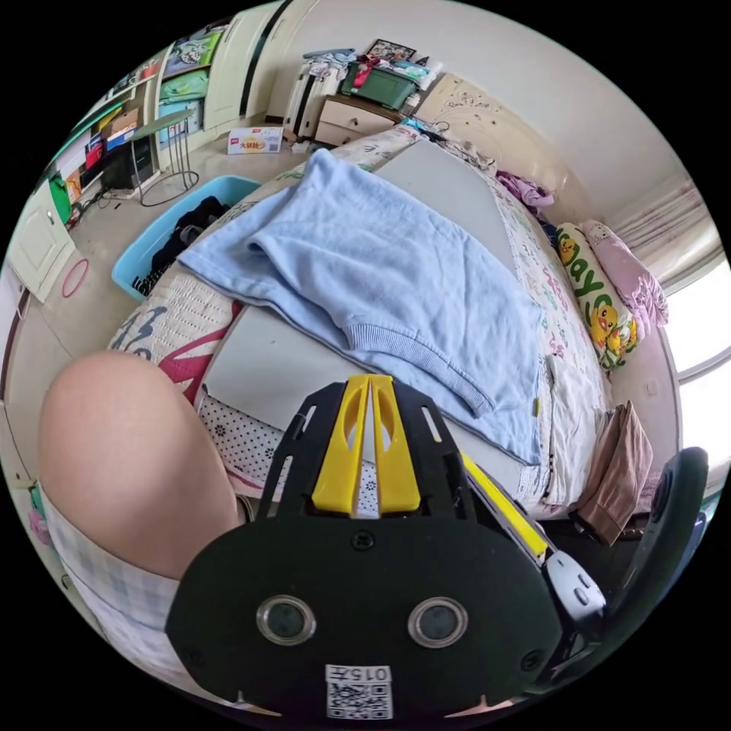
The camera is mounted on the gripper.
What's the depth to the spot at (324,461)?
I'd say 7.3 cm.
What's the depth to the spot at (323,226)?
I'd say 23.5 cm.
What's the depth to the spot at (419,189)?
I'd say 41.6 cm.
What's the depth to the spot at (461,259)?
I'd say 31.3 cm.
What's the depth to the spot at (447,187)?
I'd say 50.2 cm.
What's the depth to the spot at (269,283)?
I'd say 19.9 cm.
